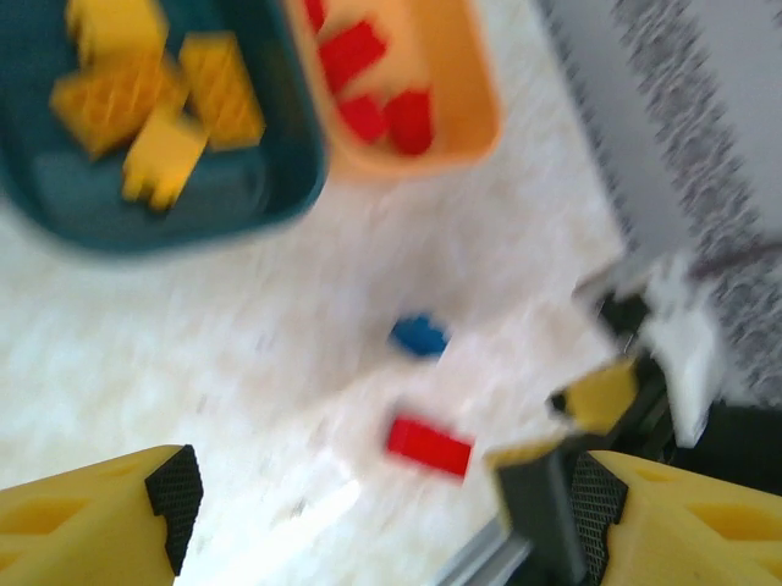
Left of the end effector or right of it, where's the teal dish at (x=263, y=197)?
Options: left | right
left
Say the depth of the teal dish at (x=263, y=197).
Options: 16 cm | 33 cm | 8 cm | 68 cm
33 cm
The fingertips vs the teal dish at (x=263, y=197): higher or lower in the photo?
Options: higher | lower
lower
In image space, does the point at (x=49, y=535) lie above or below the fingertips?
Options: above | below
below
